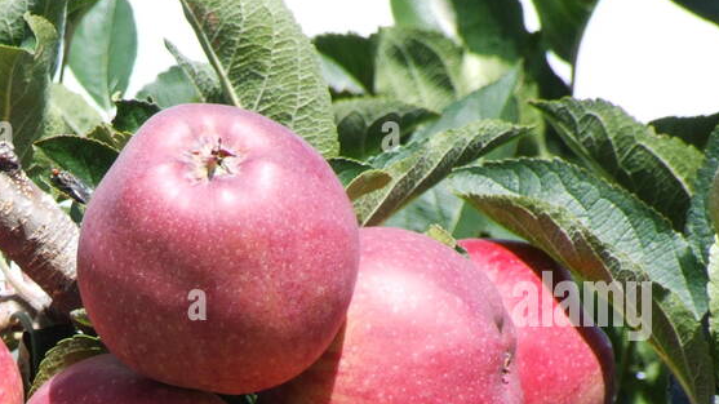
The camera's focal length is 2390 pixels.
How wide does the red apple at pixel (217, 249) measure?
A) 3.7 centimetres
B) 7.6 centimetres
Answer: B
